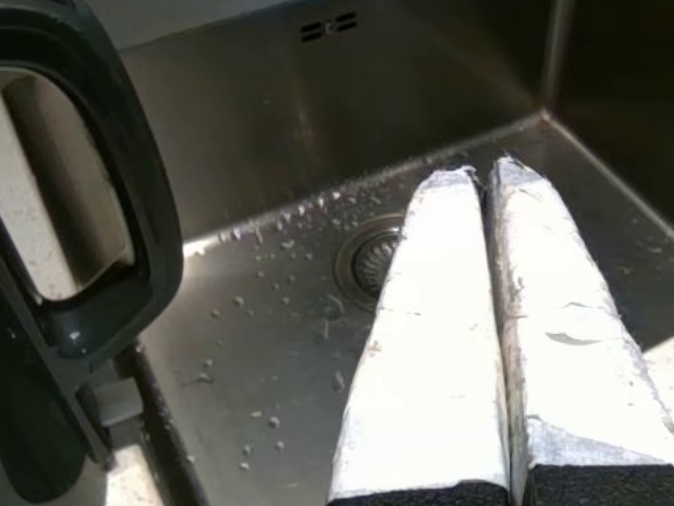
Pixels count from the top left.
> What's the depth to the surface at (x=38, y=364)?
0.313 m
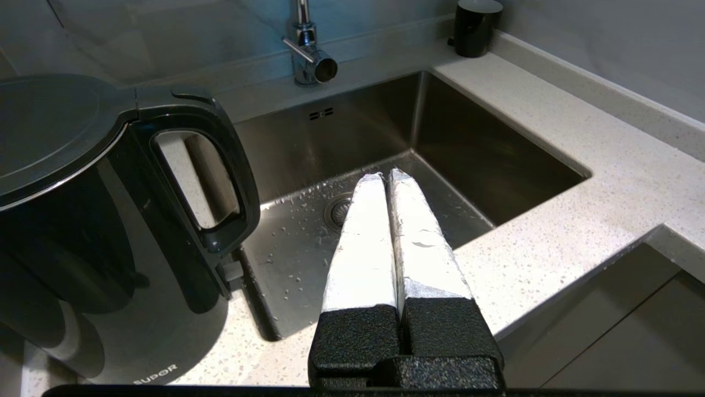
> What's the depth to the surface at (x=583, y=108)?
0.632 m
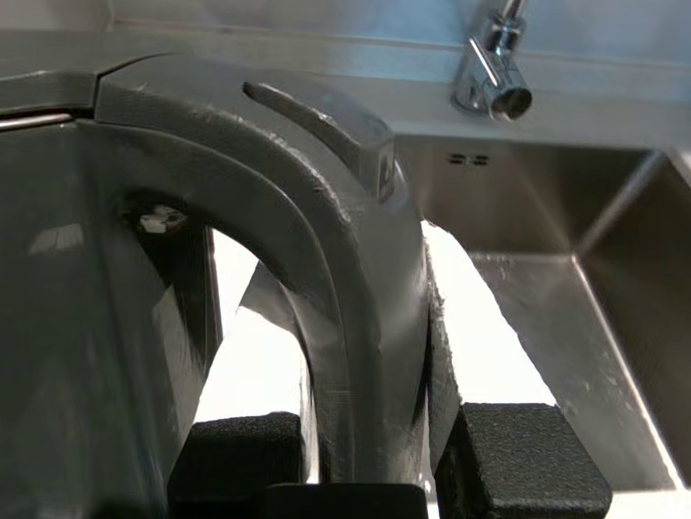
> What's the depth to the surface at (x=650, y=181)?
0.674 m
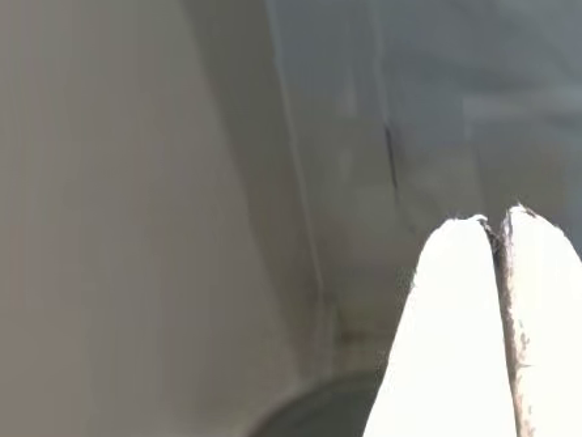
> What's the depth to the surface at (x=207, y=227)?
0.433 m
